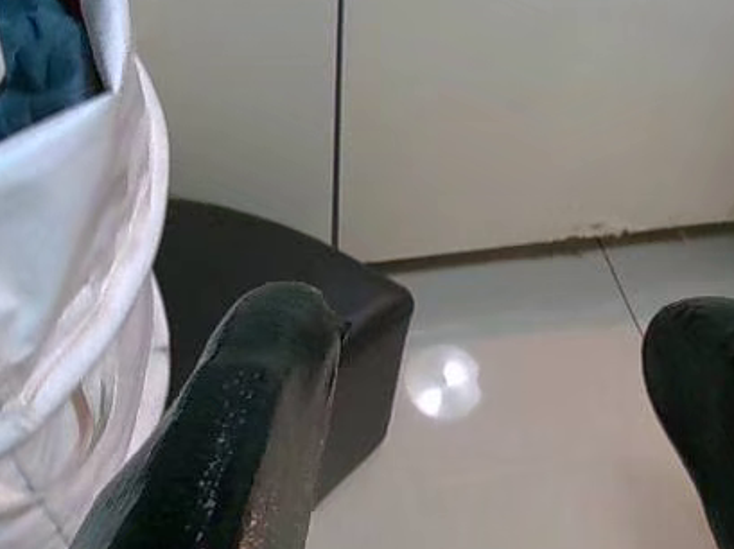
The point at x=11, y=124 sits 12.7 inches from the camera.
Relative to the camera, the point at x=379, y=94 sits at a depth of 26.2 inches.
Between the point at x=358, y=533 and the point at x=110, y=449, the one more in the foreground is the point at x=110, y=449.
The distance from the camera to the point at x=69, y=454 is 13.9 inches.
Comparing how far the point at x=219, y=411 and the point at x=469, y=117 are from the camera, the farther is the point at x=469, y=117.
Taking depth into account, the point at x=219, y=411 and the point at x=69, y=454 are 12.6 inches apart.
